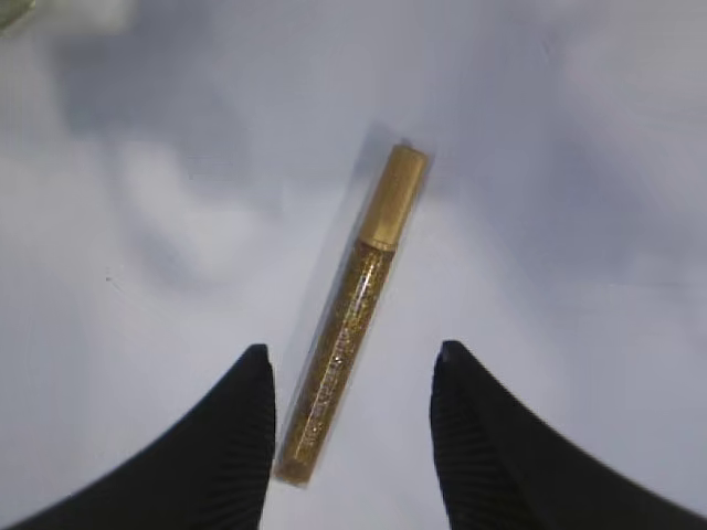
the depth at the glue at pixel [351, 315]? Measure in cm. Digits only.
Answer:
18.0
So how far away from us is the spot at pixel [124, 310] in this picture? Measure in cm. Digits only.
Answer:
19.5
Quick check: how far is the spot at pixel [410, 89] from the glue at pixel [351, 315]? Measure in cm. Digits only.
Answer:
7.6
